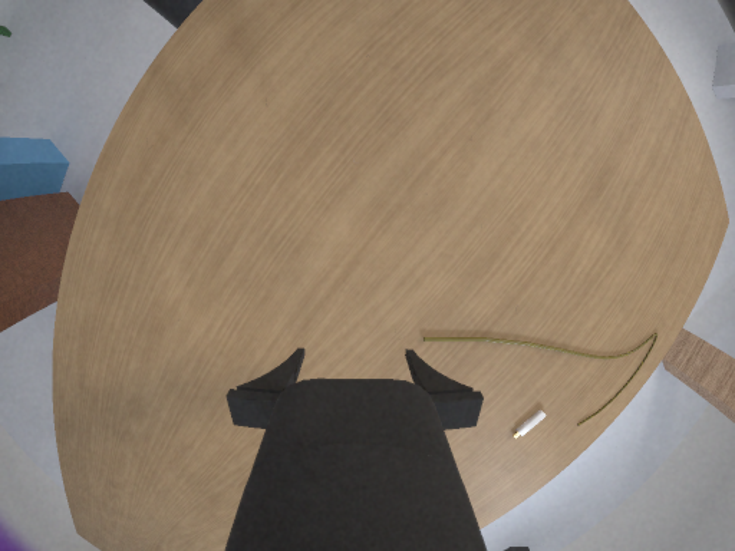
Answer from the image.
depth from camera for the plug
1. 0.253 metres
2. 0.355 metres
1
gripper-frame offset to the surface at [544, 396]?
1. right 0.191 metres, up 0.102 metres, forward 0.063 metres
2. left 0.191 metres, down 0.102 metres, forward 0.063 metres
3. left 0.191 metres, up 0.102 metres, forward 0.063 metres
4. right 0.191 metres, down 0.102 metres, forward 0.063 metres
4
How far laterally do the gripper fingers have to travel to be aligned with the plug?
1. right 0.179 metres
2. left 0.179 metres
1
